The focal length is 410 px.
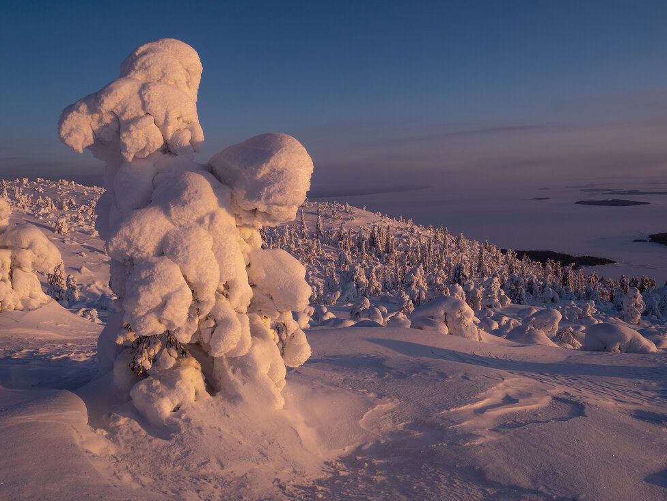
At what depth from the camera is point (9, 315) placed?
11.8 meters

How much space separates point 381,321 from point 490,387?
13558mm

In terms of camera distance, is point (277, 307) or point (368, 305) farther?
point (368, 305)

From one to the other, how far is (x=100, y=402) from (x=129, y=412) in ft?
2.10

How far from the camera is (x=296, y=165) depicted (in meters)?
5.40

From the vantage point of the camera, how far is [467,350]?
1131 cm

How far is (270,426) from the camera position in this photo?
215 inches

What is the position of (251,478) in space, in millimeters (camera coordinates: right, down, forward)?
(-914, 2528, 4560)

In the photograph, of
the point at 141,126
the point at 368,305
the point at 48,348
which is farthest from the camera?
the point at 368,305

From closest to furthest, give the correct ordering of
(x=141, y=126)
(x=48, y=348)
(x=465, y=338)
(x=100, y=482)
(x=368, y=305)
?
(x=100, y=482) → (x=141, y=126) → (x=48, y=348) → (x=465, y=338) → (x=368, y=305)

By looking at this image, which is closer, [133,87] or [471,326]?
[133,87]

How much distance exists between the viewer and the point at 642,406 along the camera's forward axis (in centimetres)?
682

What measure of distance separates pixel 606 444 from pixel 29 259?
50.4 ft

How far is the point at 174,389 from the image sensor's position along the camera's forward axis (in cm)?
530

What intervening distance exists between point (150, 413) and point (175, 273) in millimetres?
1797

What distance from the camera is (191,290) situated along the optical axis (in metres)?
5.24

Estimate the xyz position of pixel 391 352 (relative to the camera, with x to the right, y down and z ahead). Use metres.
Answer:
(1.42, 2.52, 10.13)

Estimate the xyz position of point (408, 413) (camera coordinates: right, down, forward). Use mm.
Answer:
(1143, 2495, 6298)

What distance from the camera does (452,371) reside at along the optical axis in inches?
314

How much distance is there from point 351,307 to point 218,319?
28.4 meters

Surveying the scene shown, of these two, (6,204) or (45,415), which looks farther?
(6,204)

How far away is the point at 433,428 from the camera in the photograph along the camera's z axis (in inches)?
229

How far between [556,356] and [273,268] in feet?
30.7
